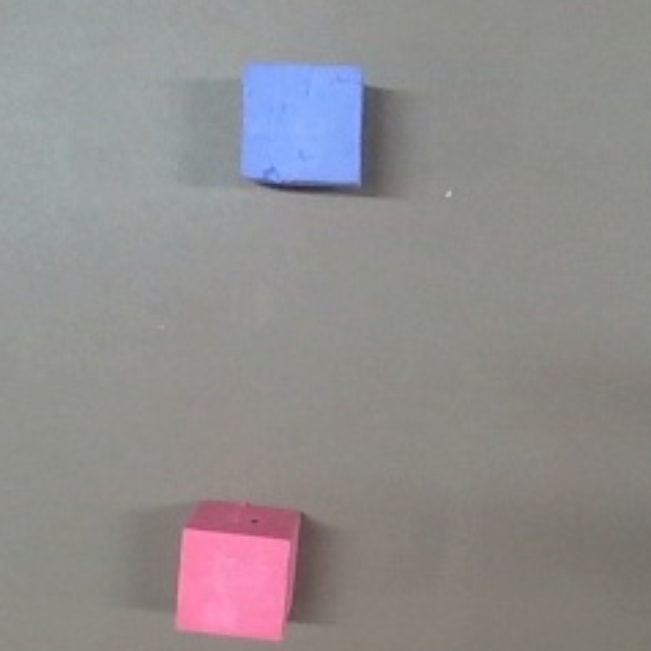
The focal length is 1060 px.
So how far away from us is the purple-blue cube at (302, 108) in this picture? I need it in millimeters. 546 mm
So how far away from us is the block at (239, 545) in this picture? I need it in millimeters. 583 mm
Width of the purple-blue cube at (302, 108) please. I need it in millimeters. 59 mm
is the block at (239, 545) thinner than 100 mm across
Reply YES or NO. YES
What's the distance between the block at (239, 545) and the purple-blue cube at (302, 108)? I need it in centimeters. 23.6 cm
